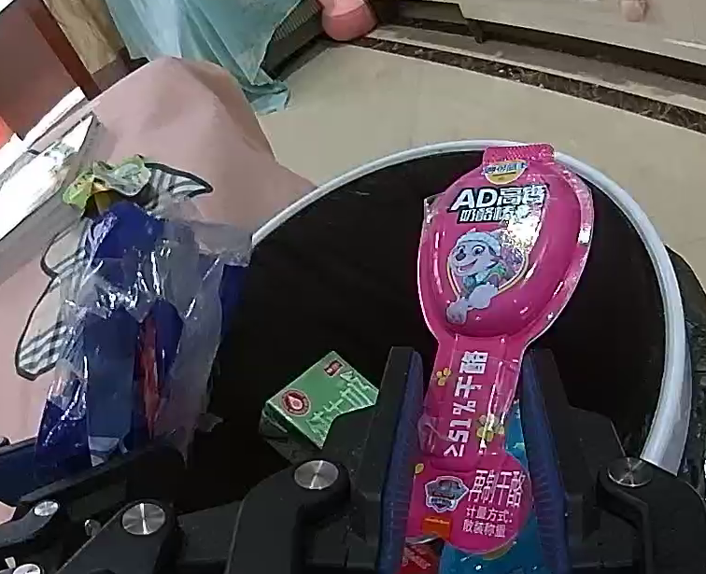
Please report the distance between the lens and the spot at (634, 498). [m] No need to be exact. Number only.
0.07
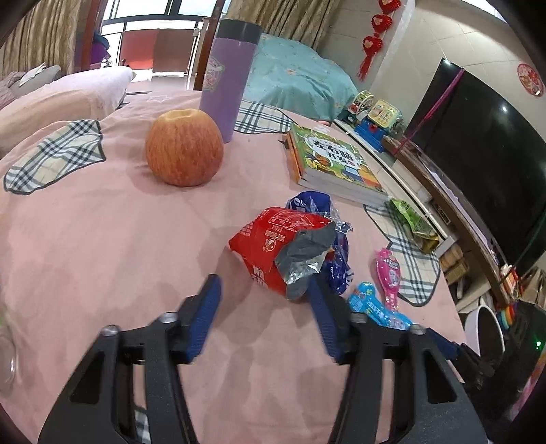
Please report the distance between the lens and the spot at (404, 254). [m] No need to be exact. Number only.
0.26
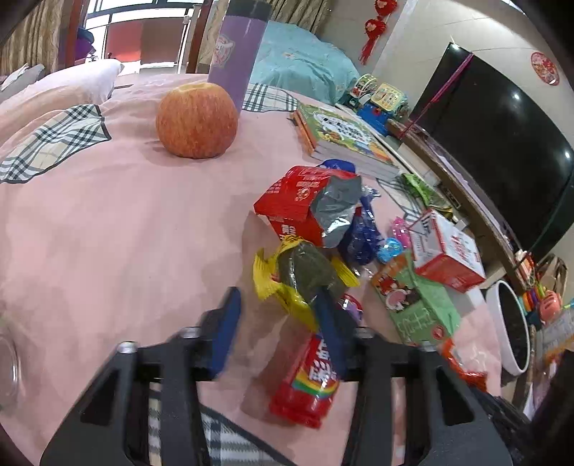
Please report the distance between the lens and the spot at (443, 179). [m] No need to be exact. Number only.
0.89
